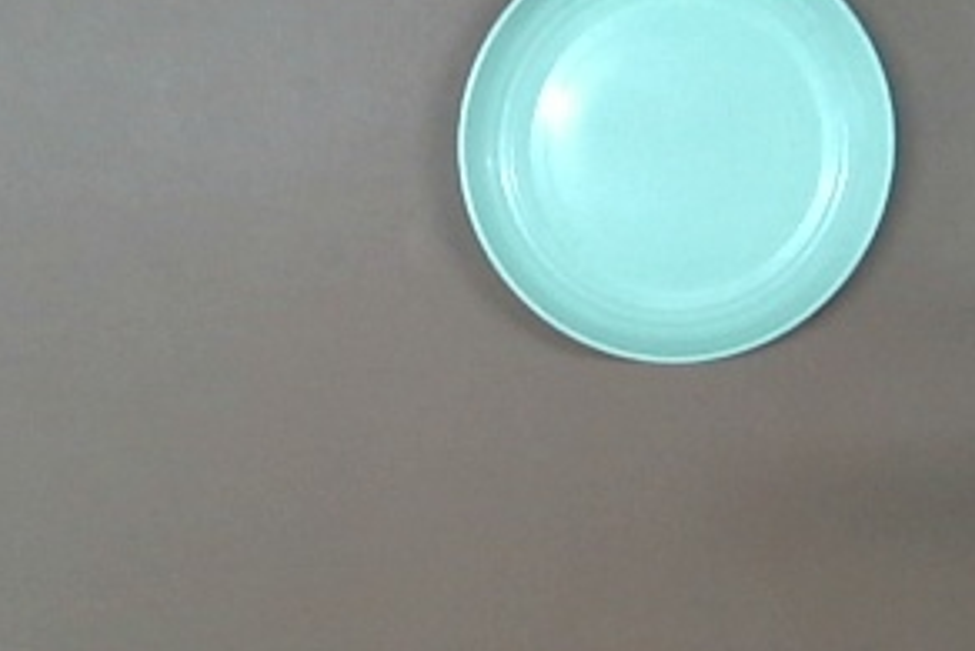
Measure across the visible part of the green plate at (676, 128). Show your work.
True size ≈ 19.9 cm
Opposite edges: (459, 145), (893, 145)
Size in pixels = 893 - 459 = 434 px
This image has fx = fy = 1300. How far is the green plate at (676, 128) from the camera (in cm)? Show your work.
Distance from the camera = focal length × true size / size in pixels = 1300 × 19.9 / 434 = 59.6 cm
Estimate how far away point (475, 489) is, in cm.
65.0
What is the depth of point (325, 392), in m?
0.646
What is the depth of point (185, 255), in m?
0.638
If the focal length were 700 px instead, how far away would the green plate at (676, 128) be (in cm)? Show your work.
Distance from the camera = focal length × true size / size in pixels = 700 × 19.9 / 434 = 32.1 cm
